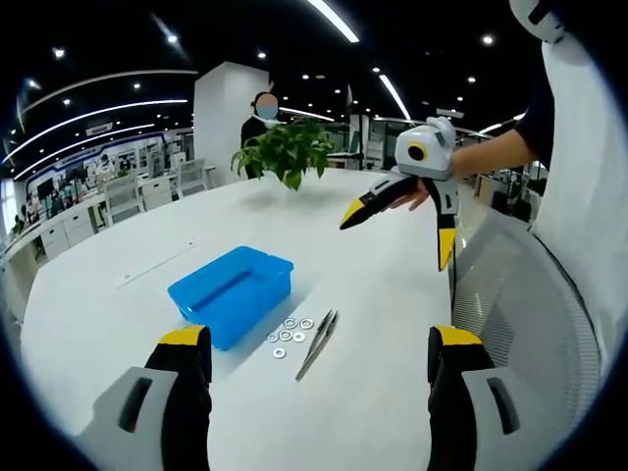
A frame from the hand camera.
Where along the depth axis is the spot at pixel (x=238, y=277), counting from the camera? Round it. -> Maybe 0.36 m.
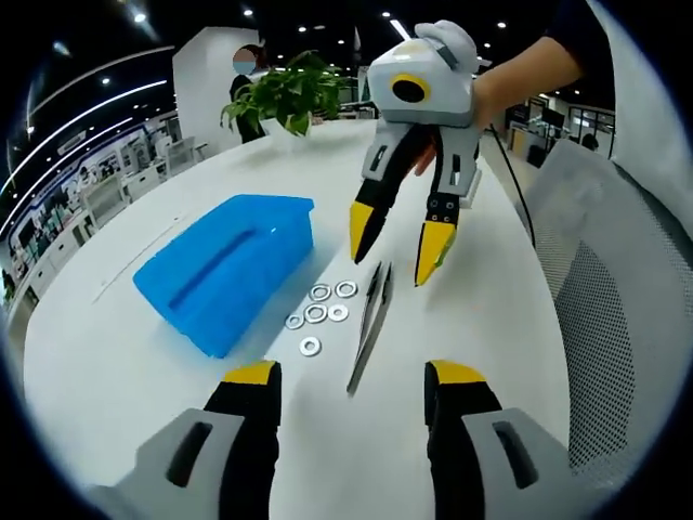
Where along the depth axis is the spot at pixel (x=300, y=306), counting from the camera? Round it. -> Maybe 0.18 m.
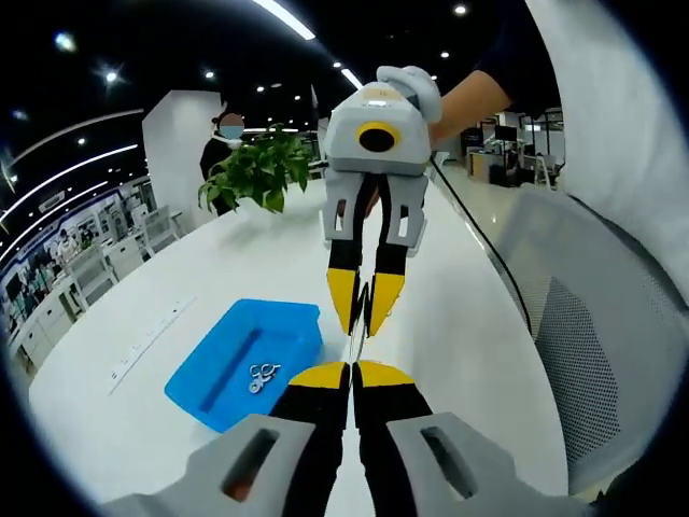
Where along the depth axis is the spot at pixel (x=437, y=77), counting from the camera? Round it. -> Maybe 3.44 m.
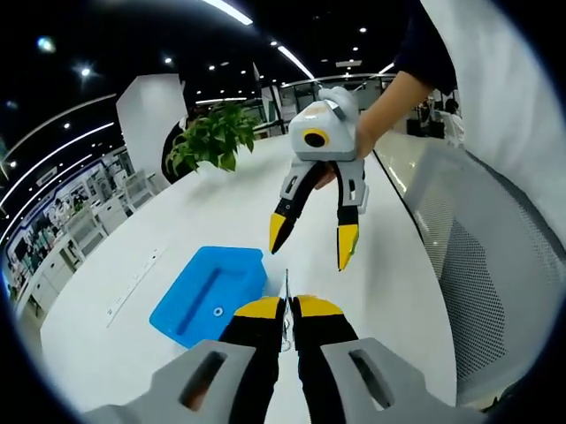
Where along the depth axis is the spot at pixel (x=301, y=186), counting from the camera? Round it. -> Maybe 0.24 m.
